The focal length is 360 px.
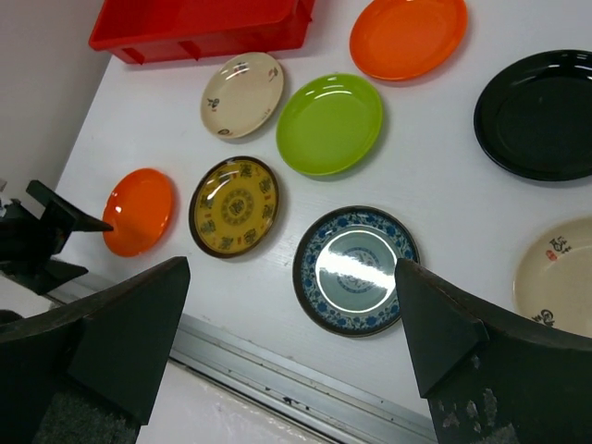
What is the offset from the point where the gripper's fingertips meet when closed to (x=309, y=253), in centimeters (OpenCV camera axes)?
(1.2, 2.4, 30.1)

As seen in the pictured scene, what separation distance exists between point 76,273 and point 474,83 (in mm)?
616

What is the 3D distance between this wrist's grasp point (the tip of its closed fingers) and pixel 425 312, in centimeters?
5.8

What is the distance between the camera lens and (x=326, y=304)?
0.429 m

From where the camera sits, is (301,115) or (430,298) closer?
(430,298)

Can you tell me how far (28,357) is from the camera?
0.210 feet

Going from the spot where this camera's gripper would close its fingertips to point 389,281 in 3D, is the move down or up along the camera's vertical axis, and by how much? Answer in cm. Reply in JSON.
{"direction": "down", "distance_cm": 5.1}

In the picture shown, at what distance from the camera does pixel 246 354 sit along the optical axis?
46.1 cm

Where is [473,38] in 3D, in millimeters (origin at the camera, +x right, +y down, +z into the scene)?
(209, -224, 445)

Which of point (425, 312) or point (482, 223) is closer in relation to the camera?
point (425, 312)

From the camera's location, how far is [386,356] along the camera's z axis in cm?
39.1

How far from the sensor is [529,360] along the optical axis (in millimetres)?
60

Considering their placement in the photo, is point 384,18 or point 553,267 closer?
point 553,267

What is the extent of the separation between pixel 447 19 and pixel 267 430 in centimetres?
54.6

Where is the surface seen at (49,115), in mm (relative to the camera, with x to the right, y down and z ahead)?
(-518, -212, 729)

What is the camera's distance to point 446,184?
16.24 inches

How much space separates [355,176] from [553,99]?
0.747 ft

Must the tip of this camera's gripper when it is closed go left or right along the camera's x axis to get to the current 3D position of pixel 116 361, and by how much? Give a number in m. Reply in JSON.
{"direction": "left", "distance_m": 0.043}

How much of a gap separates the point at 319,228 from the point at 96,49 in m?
0.559

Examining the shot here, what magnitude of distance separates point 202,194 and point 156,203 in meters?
0.097

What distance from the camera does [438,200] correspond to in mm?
411

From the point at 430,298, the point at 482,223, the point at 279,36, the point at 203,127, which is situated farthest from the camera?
the point at 203,127

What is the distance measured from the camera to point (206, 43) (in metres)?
0.582

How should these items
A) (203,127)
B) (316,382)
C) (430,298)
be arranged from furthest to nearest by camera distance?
(203,127)
(316,382)
(430,298)

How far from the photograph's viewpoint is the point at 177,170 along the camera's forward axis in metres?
0.593

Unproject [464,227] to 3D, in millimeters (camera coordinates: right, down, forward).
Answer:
(174, 8, 393)

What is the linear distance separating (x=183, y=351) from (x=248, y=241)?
0.584 feet
